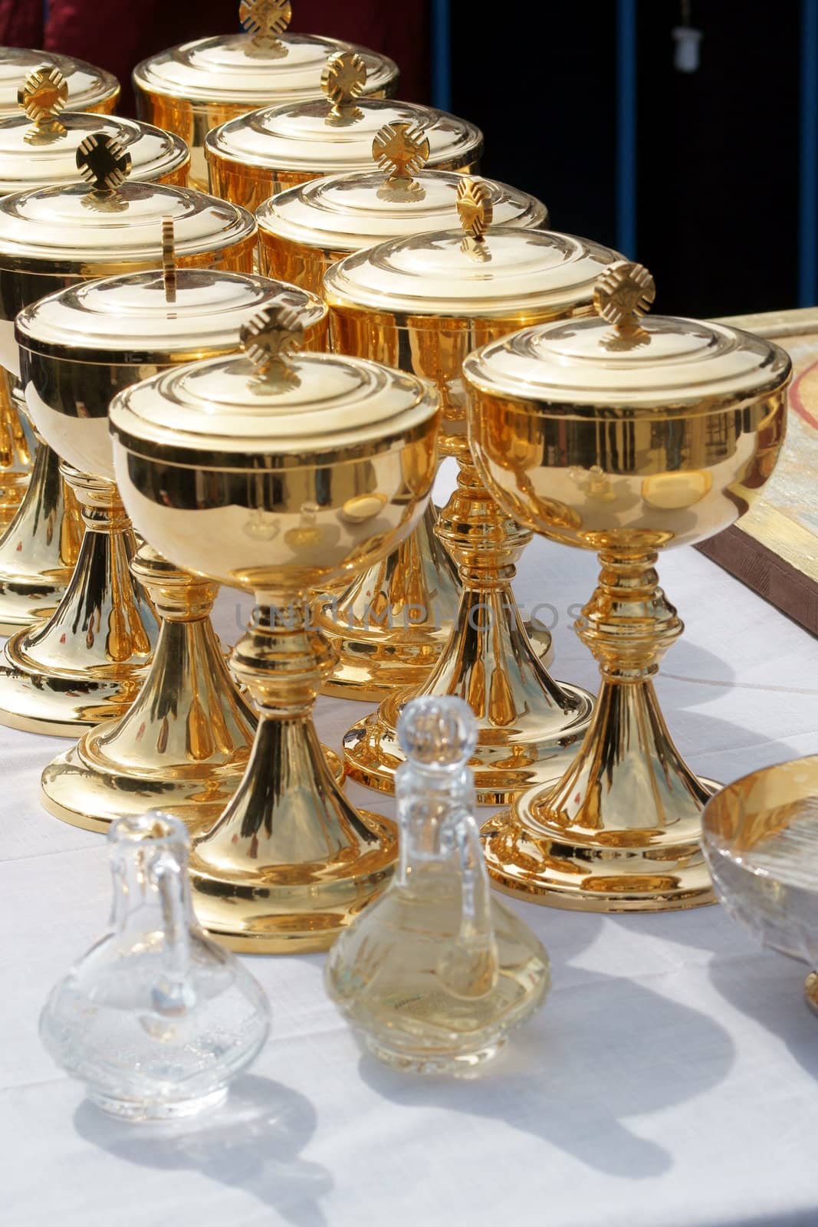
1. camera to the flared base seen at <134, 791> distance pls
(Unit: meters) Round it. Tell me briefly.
1.25 meters.
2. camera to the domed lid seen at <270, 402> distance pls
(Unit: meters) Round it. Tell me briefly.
1.07 meters.
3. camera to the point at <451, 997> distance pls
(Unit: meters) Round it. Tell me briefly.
1.03 meters.
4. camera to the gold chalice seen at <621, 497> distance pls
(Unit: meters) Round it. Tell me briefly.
1.10 meters.
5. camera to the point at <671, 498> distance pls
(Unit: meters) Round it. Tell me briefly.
1.10 meters.
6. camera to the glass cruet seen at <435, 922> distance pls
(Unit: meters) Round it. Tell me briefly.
1.03 meters.
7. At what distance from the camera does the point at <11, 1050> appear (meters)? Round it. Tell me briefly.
Somewhere near 1.06 meters.
